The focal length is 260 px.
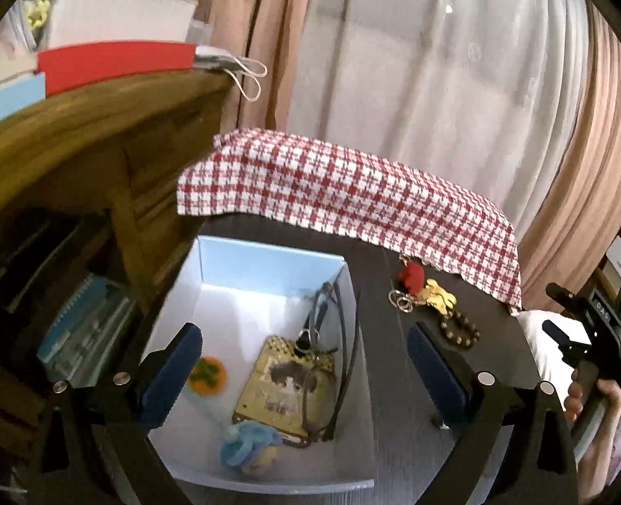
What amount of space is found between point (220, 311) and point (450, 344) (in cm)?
29.3

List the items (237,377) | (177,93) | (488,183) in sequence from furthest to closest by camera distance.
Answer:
(488,183), (177,93), (237,377)

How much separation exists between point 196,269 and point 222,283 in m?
0.040

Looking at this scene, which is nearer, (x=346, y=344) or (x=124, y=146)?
(x=346, y=344)

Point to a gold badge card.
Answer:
(282, 390)

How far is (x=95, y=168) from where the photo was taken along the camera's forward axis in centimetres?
21.3

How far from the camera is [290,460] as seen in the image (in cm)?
15.9

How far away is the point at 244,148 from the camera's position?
1.113 feet

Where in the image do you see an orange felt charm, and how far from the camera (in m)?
(208, 374), 0.181 m

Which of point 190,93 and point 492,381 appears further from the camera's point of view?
point 190,93

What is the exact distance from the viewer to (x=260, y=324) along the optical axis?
10.06 inches

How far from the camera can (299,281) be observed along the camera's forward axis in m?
0.276

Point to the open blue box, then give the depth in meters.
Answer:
[270, 268], 0.263 meters

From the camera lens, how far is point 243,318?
0.255m

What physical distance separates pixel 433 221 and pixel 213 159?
0.366 meters

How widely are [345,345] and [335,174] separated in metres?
0.243

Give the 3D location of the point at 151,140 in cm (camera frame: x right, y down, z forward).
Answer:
(-24.9, -17.8, 31.6)

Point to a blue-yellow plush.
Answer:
(249, 440)

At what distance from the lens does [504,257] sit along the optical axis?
0.391m

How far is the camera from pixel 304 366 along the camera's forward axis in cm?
22.3

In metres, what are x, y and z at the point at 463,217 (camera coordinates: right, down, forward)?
(0.266, -0.061, 0.383)
